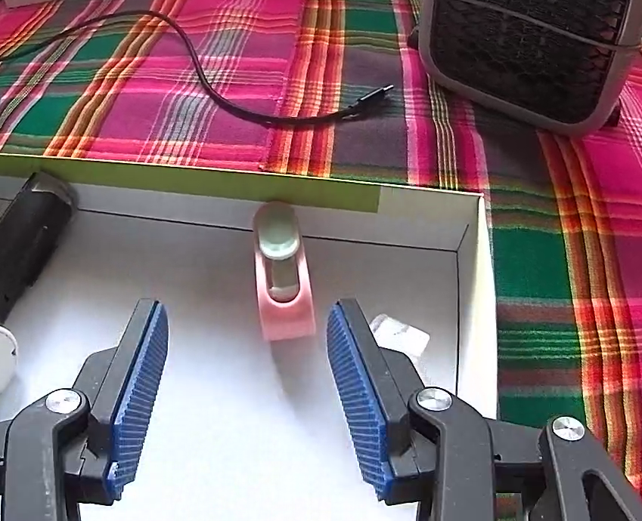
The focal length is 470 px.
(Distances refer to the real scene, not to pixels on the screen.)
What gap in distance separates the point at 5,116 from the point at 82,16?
140 millimetres

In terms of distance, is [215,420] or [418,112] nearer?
[215,420]

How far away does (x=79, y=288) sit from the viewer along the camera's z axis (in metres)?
0.17

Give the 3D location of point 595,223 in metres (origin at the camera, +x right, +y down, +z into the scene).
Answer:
(0.132, -0.012, 0.194)

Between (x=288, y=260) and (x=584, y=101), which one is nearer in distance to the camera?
(x=288, y=260)

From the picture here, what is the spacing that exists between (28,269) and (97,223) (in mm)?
40

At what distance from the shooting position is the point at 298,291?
157 mm

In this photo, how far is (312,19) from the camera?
29.5 cm

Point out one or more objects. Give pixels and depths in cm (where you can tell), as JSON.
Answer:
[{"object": "loose cable", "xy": [244, 114]}, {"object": "pale green cap", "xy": [280, 232], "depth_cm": 16.5}]

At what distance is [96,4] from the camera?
1.084 feet

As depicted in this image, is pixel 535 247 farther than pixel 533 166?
No

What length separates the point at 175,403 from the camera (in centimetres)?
15.2

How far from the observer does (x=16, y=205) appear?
0.537 ft

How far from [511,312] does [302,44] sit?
205 mm

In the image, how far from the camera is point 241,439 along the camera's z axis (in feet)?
0.48

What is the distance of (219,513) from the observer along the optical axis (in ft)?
0.43

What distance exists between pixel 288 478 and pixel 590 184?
0.636 ft

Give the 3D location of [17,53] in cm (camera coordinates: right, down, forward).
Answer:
(-23.6, -15.9, 28.2)
